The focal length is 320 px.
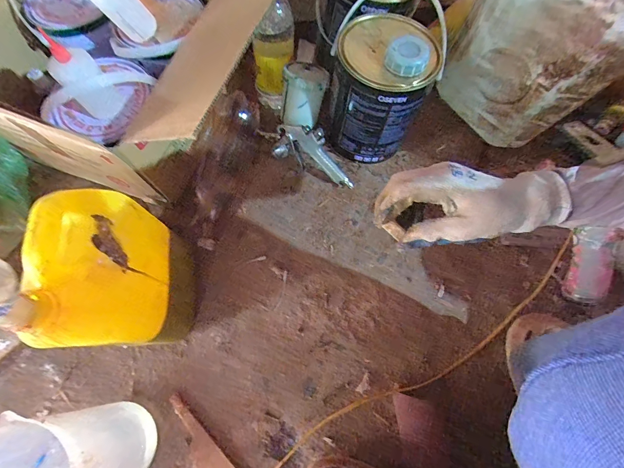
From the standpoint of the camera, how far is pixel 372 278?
59.9 cm

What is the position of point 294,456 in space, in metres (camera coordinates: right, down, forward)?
(-0.028, 0.349, 0.511)

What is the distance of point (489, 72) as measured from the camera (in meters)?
0.58

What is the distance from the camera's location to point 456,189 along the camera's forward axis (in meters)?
0.29

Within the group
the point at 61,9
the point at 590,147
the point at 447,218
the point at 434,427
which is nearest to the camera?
the point at 447,218

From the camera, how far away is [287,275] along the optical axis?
60.0cm

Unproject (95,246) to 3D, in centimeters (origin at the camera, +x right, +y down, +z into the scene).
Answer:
(-24.5, 1.4, 36.7)

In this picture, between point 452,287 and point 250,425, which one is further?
point 452,287

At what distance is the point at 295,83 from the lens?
1.841 ft

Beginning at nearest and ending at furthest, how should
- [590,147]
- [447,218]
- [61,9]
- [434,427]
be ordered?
1. [447,218]
2. [434,427]
3. [61,9]
4. [590,147]

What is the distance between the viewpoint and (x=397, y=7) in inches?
21.80

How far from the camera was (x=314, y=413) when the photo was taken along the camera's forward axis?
1.741 feet

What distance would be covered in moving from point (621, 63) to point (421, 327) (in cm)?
49.2

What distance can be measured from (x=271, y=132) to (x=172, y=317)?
42.5 cm

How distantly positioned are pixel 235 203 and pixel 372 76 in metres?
0.32

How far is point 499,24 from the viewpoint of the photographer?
0.53 metres

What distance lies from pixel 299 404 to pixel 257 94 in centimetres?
61.0

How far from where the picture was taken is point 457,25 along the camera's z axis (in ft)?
2.90

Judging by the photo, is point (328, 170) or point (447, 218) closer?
point (447, 218)

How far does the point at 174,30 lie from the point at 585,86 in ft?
2.19

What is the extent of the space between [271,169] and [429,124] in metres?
0.37

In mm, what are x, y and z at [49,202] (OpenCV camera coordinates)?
(-280, -34, 345)

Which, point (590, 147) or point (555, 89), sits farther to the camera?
point (590, 147)
